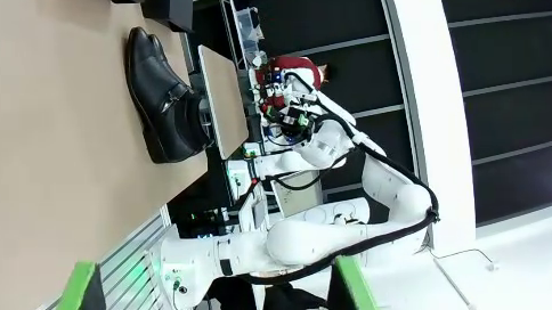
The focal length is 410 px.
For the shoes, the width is 0.108 m.
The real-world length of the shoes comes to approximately 0.265 m.
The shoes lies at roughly 0.754 m from the camera.
